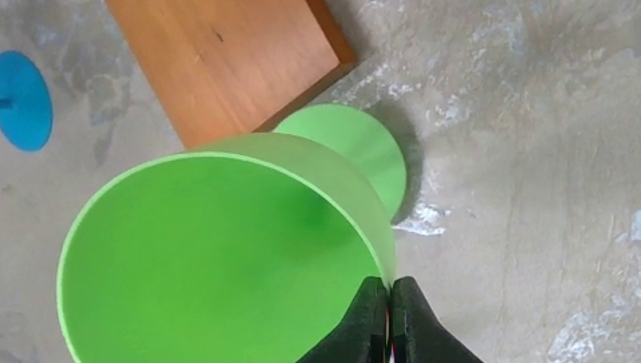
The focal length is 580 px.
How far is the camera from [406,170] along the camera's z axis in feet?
1.000

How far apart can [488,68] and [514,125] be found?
0.029 meters

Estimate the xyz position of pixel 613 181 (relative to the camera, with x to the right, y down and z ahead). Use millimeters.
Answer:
(131, 0, 248)

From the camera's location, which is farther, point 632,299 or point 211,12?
point 211,12

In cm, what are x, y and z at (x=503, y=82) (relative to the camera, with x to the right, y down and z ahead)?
(8.6, -4.6, 26.8)

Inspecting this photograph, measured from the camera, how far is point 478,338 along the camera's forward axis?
0.982ft

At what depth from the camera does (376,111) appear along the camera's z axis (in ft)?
1.013

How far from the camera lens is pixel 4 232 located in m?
0.531

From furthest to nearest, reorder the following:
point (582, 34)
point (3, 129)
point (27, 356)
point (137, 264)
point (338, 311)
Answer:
point (27, 356), point (3, 129), point (582, 34), point (338, 311), point (137, 264)

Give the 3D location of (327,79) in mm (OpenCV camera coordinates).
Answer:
(5, -52, 308)

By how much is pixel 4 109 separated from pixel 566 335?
43.9 centimetres

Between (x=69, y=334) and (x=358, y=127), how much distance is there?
186 millimetres

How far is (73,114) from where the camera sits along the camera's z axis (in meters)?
0.446

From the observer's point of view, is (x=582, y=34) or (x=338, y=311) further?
(x=582, y=34)

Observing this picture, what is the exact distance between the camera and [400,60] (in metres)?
0.296

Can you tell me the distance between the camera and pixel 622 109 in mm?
241

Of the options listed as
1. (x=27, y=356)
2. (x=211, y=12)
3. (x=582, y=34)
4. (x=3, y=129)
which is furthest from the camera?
(x=27, y=356)

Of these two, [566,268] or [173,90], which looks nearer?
[566,268]

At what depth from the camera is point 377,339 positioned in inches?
3.91

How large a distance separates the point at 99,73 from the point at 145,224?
288mm

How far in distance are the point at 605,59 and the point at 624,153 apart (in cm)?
4.2

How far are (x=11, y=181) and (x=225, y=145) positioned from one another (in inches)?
16.83

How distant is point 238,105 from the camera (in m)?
0.333
